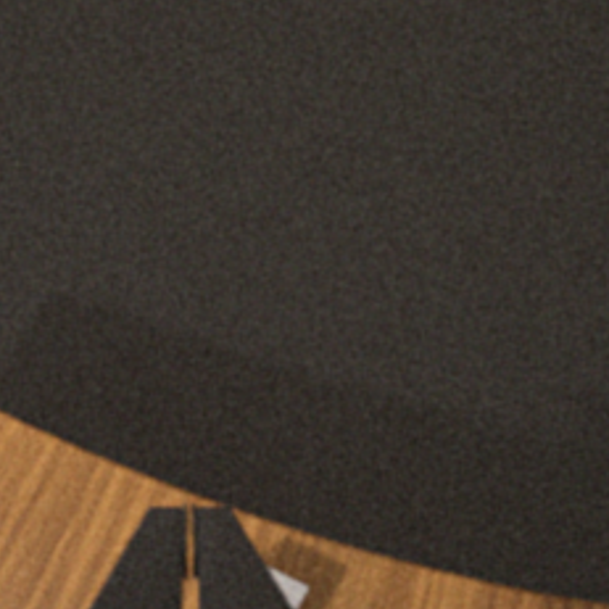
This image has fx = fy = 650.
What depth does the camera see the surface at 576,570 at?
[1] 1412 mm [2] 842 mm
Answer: [2]
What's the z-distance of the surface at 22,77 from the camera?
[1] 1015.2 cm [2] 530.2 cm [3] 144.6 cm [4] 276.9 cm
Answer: [3]
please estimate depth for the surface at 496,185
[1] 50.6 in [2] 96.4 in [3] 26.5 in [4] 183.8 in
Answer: [1]
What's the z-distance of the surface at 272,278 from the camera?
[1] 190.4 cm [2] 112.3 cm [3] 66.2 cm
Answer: [2]
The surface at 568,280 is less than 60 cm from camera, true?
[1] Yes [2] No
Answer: [2]
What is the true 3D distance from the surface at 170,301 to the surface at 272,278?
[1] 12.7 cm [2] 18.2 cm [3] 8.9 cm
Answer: [2]
